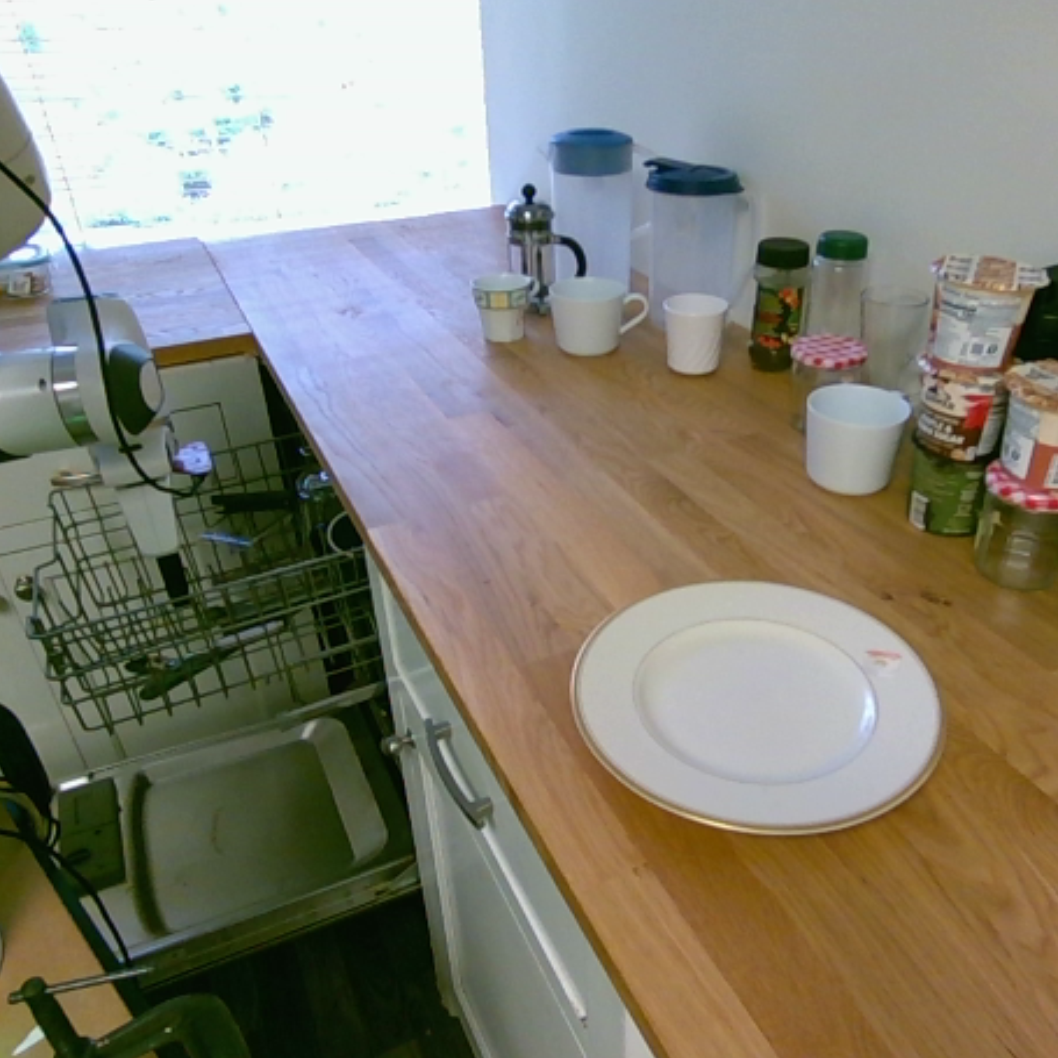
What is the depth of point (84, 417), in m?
0.815
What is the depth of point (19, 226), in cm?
65.8
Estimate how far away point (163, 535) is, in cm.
91.9
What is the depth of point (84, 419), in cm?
81.6
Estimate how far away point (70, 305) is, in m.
0.859
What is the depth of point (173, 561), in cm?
99.7
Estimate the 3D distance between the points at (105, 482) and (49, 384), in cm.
12.0
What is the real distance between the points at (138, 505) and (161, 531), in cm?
3.4
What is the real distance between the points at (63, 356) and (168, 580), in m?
0.288
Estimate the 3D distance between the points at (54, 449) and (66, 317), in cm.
13.2
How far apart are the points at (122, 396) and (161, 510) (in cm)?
13.8
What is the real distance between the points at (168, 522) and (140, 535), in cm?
3.0
